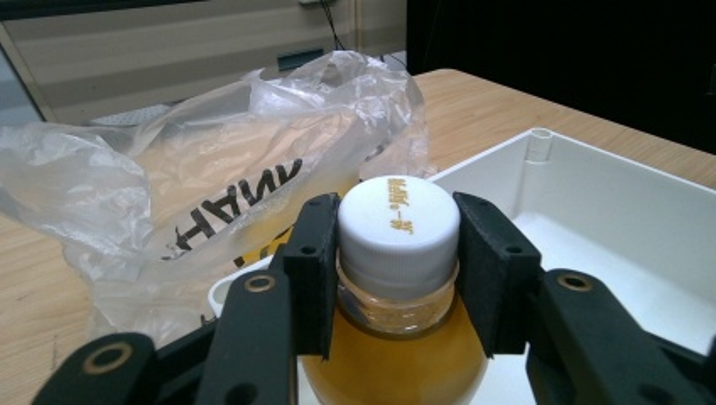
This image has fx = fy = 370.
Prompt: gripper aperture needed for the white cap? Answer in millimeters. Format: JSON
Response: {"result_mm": 26}

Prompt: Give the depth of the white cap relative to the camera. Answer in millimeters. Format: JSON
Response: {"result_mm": 82}

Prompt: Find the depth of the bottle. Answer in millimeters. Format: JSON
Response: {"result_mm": 80}

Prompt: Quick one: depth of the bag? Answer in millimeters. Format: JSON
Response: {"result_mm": 334}

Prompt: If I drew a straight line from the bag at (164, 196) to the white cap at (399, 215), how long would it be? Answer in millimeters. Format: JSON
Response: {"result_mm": 314}

